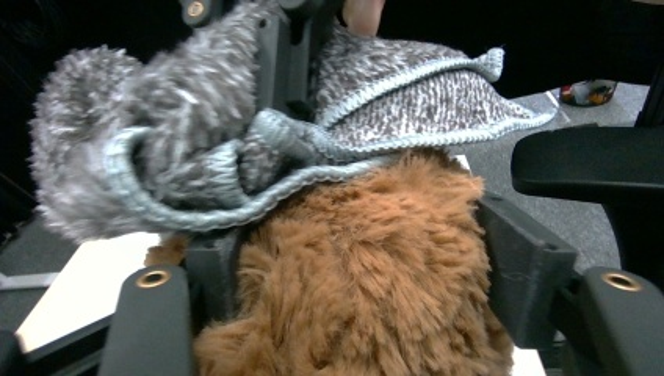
1. Pixel [207, 246] and pixel [277, 146]: which is further from the camera?
Pixel [277, 146]
2. What's the length of the vector from pixel [310, 301] to the plush toy @ [360, 282]?
About 0.016 m
3. Would you say the plush toy @ [360, 282] sits under 0.04 m away from the camera? (yes/no)
No
4. Which is the more distant of pixel [215, 216] and pixel [285, 155]?
Pixel [285, 155]
5. Which sits closer to the camera, pixel [185, 176] or pixel [22, 44], in this frame?
Pixel [185, 176]
6. I'd like the distance from the camera to pixel [310, 301].
About 0.072 m
